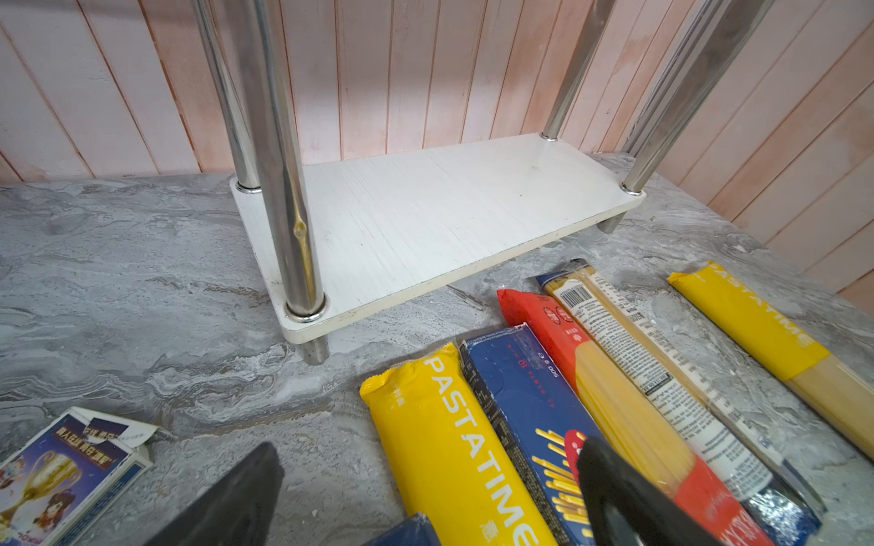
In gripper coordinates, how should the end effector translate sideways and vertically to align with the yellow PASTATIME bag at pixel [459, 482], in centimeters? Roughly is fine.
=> Right 2 cm, down 11 cm
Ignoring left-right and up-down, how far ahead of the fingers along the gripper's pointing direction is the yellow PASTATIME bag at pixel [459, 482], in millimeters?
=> Roughly 60 mm
